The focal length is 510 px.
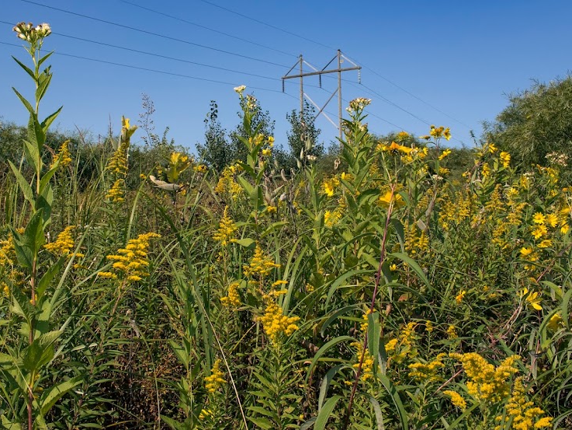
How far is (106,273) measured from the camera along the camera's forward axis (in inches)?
70.1

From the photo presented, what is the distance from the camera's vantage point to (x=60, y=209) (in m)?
2.69

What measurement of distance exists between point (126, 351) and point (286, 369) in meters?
0.61

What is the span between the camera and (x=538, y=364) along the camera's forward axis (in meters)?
2.07

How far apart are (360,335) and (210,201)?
250cm

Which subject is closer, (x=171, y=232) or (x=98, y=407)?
(x=98, y=407)

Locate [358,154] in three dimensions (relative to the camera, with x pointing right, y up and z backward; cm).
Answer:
(31, 26, -226)

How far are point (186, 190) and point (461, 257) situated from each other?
1870 millimetres

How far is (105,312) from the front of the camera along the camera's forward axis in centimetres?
185

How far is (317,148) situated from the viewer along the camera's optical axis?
39.6ft

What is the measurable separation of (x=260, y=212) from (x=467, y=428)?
1.37 m

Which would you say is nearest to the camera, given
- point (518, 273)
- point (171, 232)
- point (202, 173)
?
point (518, 273)

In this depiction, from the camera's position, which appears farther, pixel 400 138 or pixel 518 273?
pixel 400 138

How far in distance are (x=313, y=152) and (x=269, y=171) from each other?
21.3 ft

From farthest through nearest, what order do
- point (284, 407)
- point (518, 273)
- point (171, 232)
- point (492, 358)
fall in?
1. point (171, 232)
2. point (518, 273)
3. point (492, 358)
4. point (284, 407)

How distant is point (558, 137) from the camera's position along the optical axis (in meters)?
8.21

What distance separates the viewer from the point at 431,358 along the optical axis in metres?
2.04

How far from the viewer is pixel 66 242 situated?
1895 millimetres

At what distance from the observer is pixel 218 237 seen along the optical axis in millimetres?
2279

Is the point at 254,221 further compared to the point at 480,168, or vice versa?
the point at 480,168

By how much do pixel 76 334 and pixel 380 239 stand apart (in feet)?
3.96

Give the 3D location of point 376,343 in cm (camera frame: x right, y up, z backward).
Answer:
(24, -33, -136)

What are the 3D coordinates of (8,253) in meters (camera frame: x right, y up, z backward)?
(-0.93, -0.13, -1.66)
